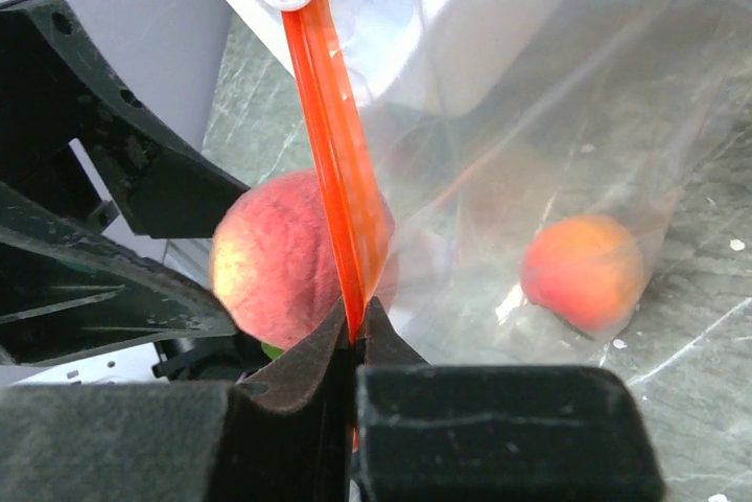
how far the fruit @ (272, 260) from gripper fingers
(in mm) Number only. 32
